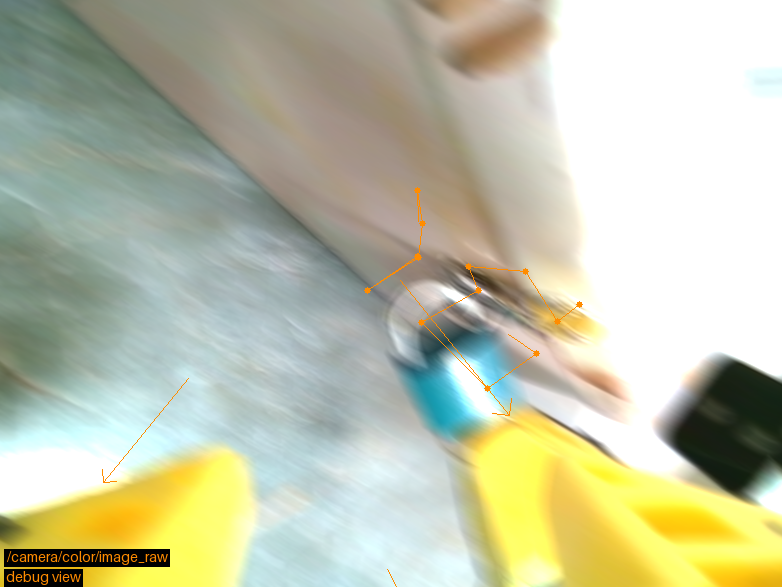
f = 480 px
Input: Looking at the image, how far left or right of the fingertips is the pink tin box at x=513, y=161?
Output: right by 17 millimetres
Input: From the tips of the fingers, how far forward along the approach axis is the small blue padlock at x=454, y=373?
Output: 27 millimetres
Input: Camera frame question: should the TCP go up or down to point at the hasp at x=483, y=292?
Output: up
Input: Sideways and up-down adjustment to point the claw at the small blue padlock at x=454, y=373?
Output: right by 15 millimetres and up by 5 millimetres
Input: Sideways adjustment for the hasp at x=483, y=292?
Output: right by 21 millimetres
